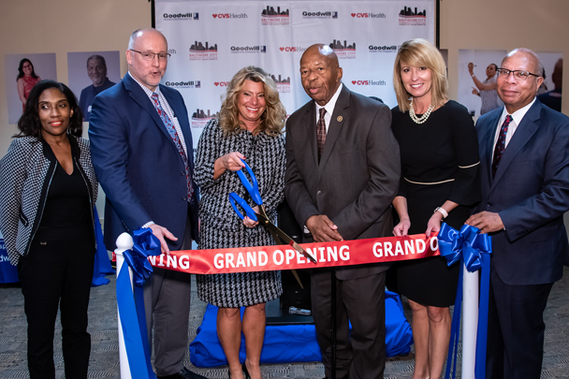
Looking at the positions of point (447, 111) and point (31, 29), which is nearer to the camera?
point (447, 111)

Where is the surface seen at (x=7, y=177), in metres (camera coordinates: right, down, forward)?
(-1.38, -0.06, 2.33)

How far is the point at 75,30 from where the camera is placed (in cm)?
585

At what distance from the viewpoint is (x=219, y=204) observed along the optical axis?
2443 millimetres

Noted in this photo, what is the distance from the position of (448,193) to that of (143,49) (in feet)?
5.60

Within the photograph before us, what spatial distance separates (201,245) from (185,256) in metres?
0.52

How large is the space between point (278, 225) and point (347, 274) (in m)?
1.78

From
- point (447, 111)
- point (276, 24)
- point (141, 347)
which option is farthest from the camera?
point (276, 24)

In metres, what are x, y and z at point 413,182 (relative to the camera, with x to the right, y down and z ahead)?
(0.66, -0.04, 2.39)

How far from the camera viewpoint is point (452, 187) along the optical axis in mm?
2275

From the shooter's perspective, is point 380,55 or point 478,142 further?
point 380,55

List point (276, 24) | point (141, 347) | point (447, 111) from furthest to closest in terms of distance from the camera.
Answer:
point (276, 24), point (447, 111), point (141, 347)

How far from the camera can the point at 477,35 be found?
597 cm

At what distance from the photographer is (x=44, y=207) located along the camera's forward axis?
7.64 feet

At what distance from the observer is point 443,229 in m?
2.03

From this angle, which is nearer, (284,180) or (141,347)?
(141,347)

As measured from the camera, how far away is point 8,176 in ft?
7.63

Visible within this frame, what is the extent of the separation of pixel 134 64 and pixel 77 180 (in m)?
0.67

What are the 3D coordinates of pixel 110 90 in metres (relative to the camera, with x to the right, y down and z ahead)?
(-0.90, -0.51, 2.44)

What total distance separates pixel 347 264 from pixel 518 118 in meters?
1.11

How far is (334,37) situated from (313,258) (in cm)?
436

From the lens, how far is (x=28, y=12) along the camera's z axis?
5820 millimetres

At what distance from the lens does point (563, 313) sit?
405 centimetres
